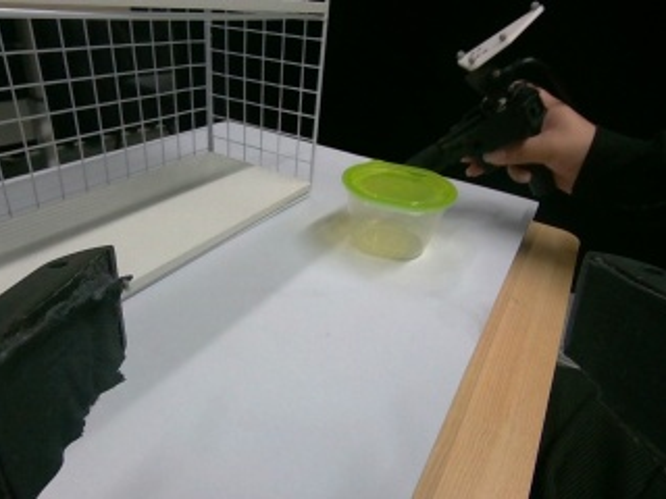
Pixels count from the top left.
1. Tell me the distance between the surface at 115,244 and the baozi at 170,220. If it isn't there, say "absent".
absent
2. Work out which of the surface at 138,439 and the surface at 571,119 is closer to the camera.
the surface at 138,439
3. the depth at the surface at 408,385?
around 0.288 metres
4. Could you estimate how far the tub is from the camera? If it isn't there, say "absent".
around 0.375 metres
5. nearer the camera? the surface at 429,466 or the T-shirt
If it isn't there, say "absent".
absent
